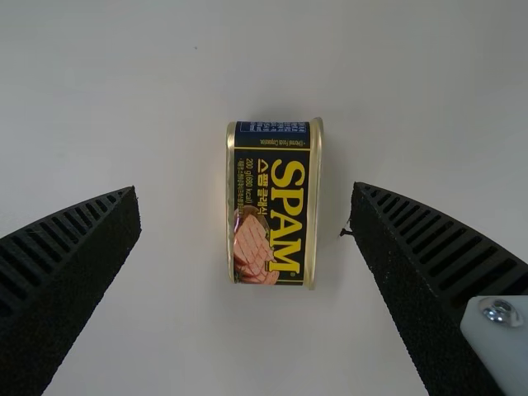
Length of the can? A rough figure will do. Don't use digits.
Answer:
Nine centimetres
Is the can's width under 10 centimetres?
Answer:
Yes
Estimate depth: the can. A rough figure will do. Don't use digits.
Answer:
Seventeen centimetres
